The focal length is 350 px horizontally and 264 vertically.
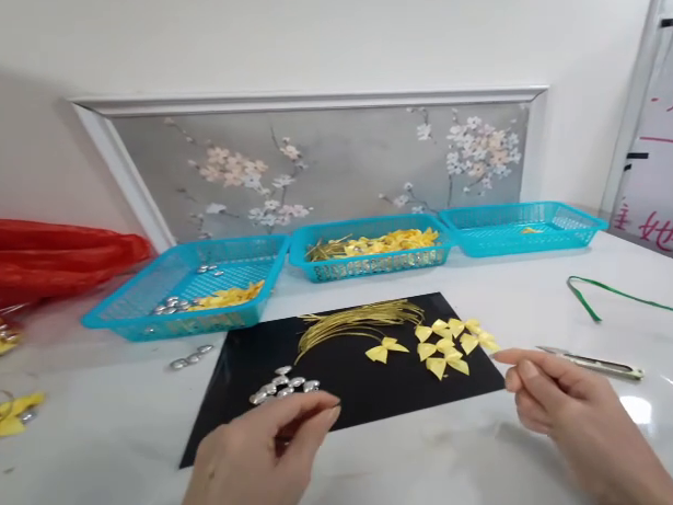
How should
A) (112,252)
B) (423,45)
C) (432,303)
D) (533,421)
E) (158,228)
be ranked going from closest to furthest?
(533,421)
(432,303)
(423,45)
(112,252)
(158,228)

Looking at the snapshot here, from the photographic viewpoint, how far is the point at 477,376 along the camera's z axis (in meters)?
0.350

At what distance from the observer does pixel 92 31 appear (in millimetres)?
525

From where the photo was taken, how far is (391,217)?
72.6 centimetres

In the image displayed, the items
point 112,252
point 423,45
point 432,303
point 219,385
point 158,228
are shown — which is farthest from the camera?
point 158,228

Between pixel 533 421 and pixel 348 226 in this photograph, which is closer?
pixel 533 421

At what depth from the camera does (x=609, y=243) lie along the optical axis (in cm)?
57.7

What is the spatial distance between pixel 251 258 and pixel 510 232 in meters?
0.523

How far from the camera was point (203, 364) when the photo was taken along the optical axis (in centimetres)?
45.4

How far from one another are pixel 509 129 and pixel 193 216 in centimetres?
64.3

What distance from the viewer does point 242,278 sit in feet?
2.137

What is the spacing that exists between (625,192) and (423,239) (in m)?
0.538

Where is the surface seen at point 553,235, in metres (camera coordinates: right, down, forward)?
(0.435, -0.045, 0.629)

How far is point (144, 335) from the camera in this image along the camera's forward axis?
0.522m

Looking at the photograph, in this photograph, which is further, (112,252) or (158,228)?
(158,228)

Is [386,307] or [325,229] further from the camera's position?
[325,229]

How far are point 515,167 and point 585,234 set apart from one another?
236 millimetres

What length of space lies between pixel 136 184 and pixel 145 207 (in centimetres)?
5.3

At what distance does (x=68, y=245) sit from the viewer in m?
0.611

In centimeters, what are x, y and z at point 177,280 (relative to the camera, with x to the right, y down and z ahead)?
(-26.4, 6.0, 68.3)

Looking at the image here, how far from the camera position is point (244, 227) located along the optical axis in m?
0.721

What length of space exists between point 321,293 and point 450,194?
1.262 feet

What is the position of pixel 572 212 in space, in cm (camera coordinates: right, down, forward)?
(47.8, -10.8, 62.3)
